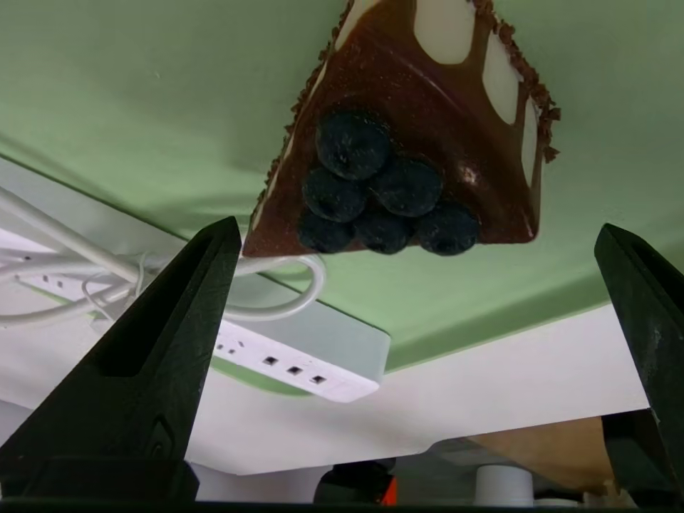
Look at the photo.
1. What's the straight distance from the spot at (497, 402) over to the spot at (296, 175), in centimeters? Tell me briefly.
Between the spot at (497, 402) and the spot at (296, 175), the distance is 25.1 cm.
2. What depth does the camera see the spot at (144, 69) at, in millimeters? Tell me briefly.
The spot at (144, 69) appears at a camera distance of 156 mm.
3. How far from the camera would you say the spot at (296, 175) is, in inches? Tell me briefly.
In camera coordinates, the spot at (296, 175) has a depth of 4.6 in.
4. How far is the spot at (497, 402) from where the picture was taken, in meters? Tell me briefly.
From the lens, the spot at (497, 402) is about 0.305 m away.
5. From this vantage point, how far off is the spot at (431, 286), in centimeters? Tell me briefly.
The spot at (431, 286) has a depth from the camera of 21.6 cm.
